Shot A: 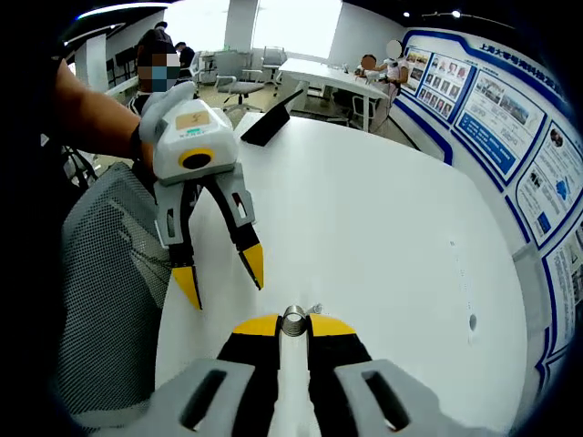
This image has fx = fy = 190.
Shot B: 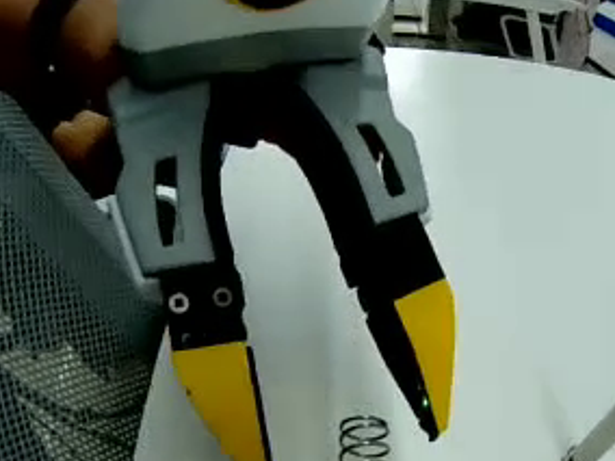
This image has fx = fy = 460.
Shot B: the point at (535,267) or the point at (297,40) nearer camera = point at (297,40)
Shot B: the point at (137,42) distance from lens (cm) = 11.0
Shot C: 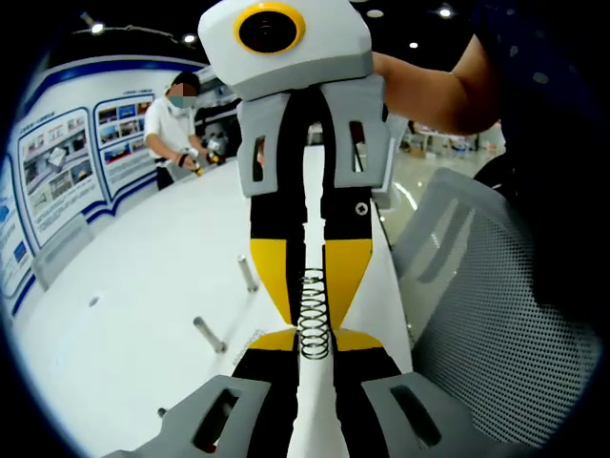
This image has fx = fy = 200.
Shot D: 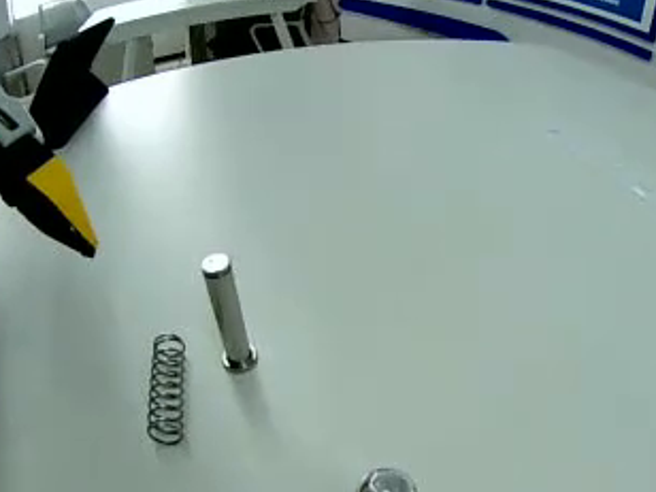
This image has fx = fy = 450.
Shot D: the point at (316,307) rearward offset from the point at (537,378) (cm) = 4.2
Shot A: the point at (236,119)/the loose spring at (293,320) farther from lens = point at (236,119)
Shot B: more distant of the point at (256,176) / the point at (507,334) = point at (256,176)
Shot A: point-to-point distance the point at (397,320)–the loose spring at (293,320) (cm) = 22.8
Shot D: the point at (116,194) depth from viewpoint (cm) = 33.7
